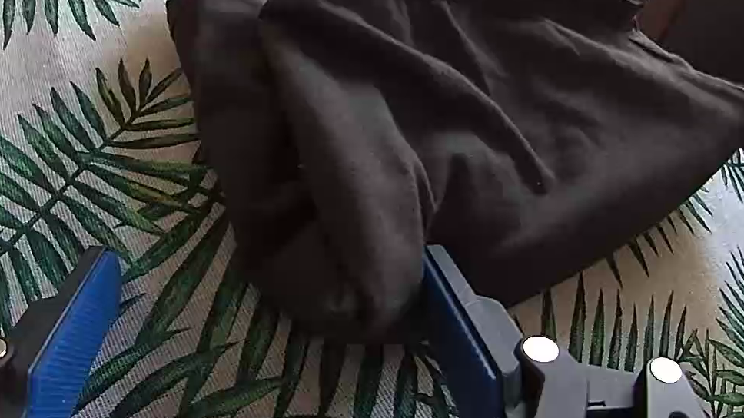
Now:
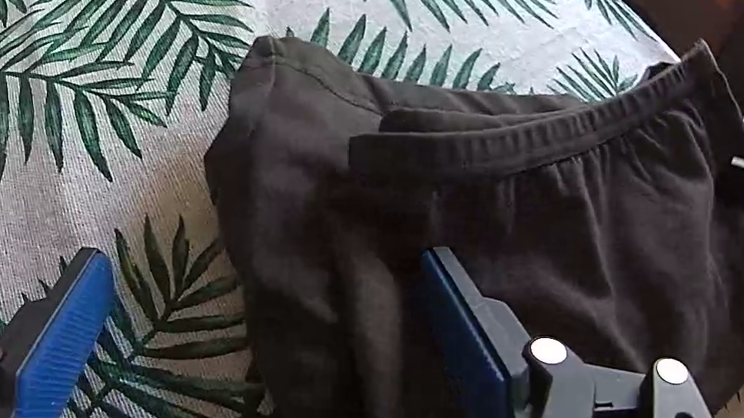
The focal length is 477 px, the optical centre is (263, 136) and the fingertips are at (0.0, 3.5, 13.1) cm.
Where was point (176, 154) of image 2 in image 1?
[146, 23]
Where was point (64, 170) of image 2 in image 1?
[58, 35]
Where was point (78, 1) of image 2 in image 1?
out of view
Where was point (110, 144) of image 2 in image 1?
[95, 19]
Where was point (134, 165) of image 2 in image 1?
[113, 30]
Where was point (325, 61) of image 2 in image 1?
out of view
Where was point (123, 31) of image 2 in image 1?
out of view
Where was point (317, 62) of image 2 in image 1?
out of view
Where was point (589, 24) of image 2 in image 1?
out of view
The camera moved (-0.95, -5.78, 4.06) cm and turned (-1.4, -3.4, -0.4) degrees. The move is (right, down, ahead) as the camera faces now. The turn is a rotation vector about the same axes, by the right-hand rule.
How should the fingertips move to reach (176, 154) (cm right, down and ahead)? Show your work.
Same point in image 1: (146, 23)
Lens distortion: small
Corrected for the turn = (146, 23) rotated by (1.4, 3.4, 0.4) degrees = (176, 11)
Shift in y = 11 - 154 = -143 px
Pixels from centre = 11 - 136 = -125 px
Depth = (focal length * move down - pixels from centre * move ahead) / shift = (477 * (-5.78) - (-125) * 4.06) / (-143) = (-2757.06 - (-507.5)) / (-143) = -2249.56 / (-143) = 15.7 cm
Right of the camera = (x - centre x) * depth / focal length = (176 - 263) * 15.7 / 477 = -2.9 cm
Down from the camera = (y - centre y) * depth / focal length = (154 - 136) * 15.7 / 477 = 0.6 cm
Offset = (right, down, depth) - fingertips = (-2.9, 0.6, 15.7) - (0.0, 3.5, 13.1) = (-2.9, -2.9, 2.6) cm
Would the fingertips close on that exact spot? no
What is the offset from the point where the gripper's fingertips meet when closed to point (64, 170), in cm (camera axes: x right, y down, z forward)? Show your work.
Same point in image 1: (58, 35)
Lens distortion: too large to triangulate
Depth by eye ~ 14.3 cm
Right of the camera ~ -6.4 cm
Down from the camera ~ 1.1 cm
Offset = (right, down, depth) - fingertips = (-6.4, 1.1, 14.3) - (0.0, 3.5, 13.1) = (-6.4, -2.4, 1.2) cm
Would the fingertips close on that exact spot? no
